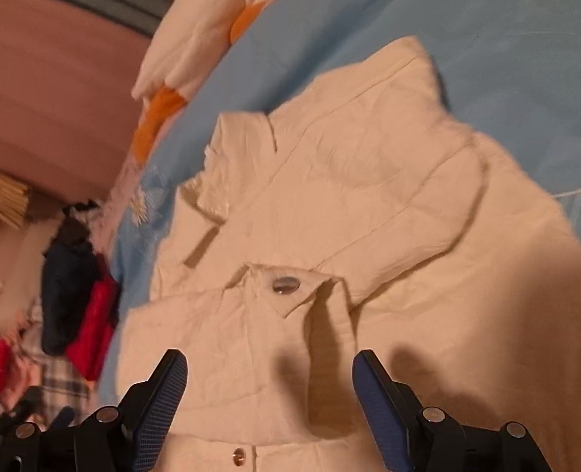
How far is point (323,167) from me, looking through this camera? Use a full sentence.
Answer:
The estimated depth of point (323,167) from the camera is 197 millimeters.
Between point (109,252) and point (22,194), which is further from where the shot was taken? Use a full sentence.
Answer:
In this photo, of point (22,194) and point (109,252), the more distant one is point (22,194).
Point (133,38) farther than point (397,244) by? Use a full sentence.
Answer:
From the camera, point (133,38) is more distant than point (397,244) by 736 millimeters.
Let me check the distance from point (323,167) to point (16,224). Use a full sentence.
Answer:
The Euclidean distance from point (323,167) to point (16,224) measures 1768 millimeters.
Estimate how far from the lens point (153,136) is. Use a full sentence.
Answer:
The image puts point (153,136) at a depth of 583 millimeters.
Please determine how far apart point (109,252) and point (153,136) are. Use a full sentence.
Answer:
distance from point (109,252) to point (153,136) is roughly 292 millimeters
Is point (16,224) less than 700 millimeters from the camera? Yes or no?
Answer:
No
